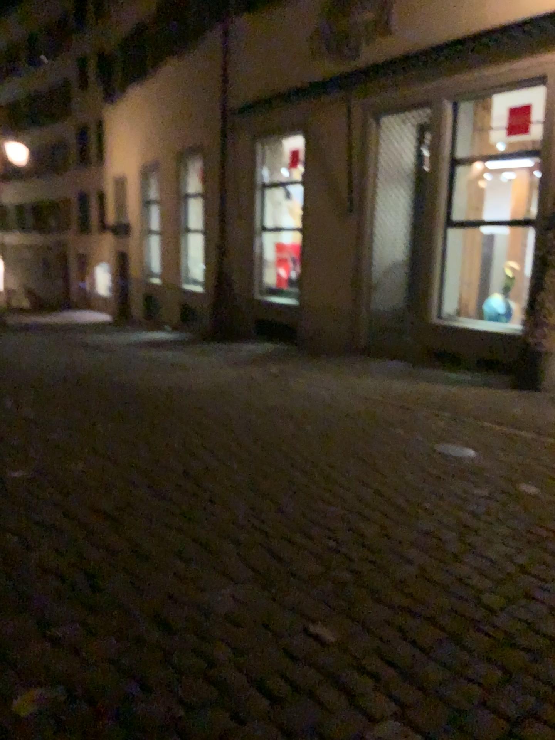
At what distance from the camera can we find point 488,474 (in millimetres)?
4324

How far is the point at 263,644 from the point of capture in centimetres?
222

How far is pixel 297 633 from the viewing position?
90.7 inches

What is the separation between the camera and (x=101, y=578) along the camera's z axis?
2.61 metres

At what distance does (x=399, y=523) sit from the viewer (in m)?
3.41

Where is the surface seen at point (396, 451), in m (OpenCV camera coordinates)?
(0.89, 0.66, 4.61)

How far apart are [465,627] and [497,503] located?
1578mm

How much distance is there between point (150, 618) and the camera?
7.73ft

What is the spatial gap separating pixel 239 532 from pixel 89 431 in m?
1.84

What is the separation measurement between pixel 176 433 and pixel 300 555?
1923 mm

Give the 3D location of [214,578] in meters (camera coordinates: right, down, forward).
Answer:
(-0.27, 0.93, 2.66)

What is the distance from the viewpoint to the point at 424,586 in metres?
2.71

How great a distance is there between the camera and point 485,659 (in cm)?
221

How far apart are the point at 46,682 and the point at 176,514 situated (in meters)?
1.36

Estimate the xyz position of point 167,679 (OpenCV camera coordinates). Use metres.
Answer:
(-0.35, 1.02, 2.00)

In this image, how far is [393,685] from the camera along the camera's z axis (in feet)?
6.68

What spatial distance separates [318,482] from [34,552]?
1788 millimetres
